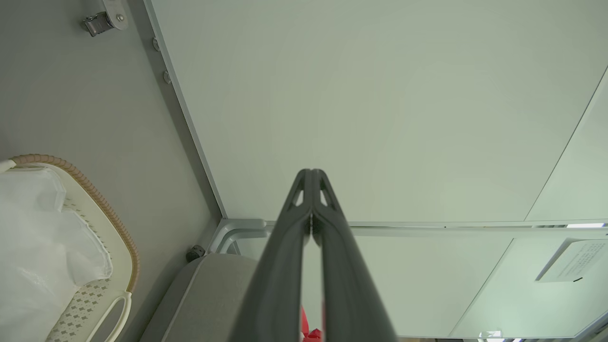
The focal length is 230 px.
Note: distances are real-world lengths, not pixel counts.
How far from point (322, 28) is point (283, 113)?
244 millimetres

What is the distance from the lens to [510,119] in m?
0.619

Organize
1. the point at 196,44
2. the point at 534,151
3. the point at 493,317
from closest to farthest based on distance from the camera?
the point at 196,44, the point at 534,151, the point at 493,317

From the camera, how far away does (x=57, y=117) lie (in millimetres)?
416

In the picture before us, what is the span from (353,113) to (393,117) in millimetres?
113

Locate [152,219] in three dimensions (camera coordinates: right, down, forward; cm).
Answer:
(-43.7, 16.4, 65.6)

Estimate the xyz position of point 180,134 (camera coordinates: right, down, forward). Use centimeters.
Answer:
(-42.5, -9.7, 78.7)

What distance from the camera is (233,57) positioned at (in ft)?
1.988

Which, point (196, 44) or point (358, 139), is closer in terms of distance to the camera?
point (196, 44)

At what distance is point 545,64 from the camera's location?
0.536 metres

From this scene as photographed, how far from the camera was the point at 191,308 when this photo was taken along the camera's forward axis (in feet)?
1.932

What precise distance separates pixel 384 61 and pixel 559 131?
552mm

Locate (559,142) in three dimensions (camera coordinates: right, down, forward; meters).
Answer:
(0.747, -0.059, 0.639)

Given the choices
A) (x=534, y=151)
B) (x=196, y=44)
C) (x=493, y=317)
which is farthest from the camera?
(x=493, y=317)

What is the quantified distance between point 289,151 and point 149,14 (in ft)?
1.696

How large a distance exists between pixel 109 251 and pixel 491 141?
0.964 m

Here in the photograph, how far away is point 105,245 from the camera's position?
0.397m

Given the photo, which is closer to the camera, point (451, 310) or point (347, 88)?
point (347, 88)

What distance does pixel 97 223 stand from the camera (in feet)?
1.225

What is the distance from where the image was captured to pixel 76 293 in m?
0.395

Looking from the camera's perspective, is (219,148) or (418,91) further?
(219,148)

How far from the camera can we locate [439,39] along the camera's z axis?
536 mm

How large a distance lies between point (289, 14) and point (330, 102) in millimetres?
239
